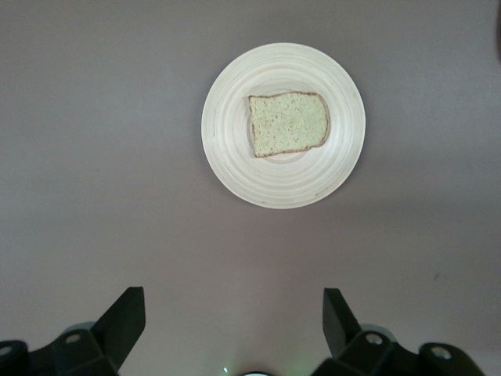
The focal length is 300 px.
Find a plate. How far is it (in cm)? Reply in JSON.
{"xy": [291, 180], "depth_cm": 59.4}
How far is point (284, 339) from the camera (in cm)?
68.7
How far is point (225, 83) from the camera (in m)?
0.555
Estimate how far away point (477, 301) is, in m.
0.631
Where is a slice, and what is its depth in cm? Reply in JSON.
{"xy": [291, 121], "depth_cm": 56.2}
